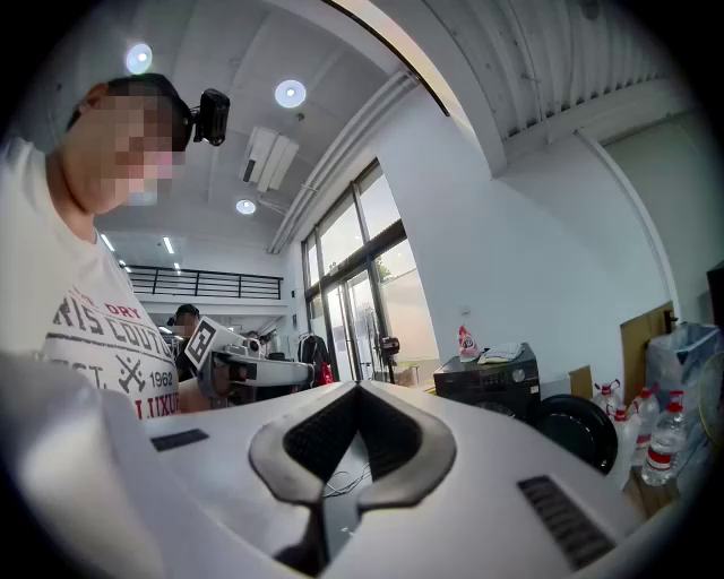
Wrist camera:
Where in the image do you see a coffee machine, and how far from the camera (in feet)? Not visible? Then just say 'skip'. skip
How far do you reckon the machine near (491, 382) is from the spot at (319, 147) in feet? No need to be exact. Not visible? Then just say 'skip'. 15
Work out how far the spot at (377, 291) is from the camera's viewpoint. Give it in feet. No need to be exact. 9
